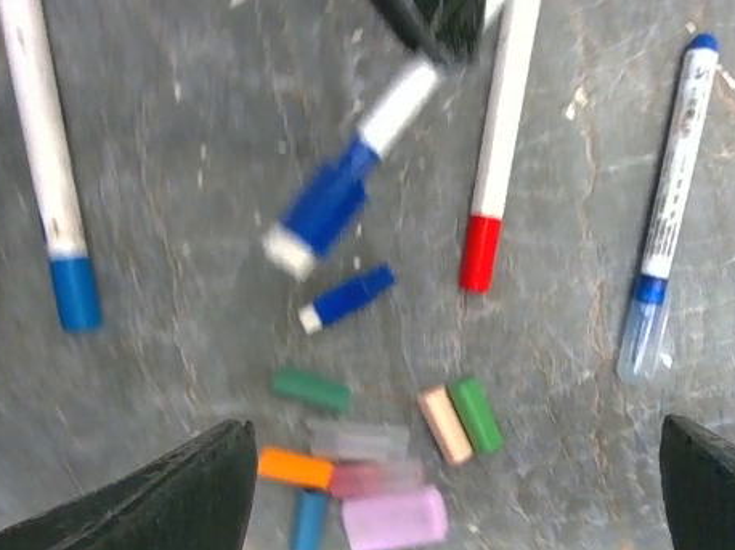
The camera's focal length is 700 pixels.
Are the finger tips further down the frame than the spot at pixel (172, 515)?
No.
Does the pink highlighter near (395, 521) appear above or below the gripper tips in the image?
Below.
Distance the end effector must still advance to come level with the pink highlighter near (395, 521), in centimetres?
4.2 cm.
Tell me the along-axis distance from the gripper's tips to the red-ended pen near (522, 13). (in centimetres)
18.3 cm.
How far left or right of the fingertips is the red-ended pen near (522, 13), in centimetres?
Right by 2.5 cm.
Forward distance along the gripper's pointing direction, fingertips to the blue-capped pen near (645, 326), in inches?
3.9 in.
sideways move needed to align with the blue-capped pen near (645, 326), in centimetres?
Right by 7.4 cm.
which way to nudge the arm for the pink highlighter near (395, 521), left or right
Left.
